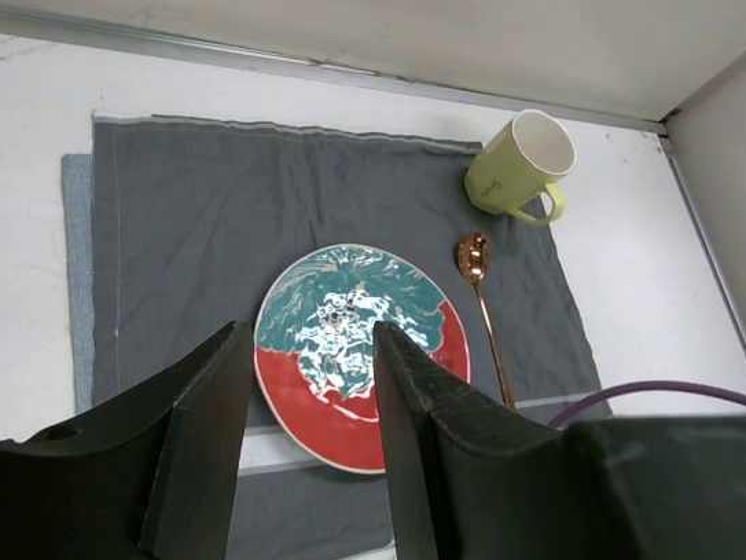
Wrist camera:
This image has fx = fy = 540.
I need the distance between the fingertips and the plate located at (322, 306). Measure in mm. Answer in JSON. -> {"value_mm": 368}
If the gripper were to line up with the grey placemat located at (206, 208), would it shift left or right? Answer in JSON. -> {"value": "left"}
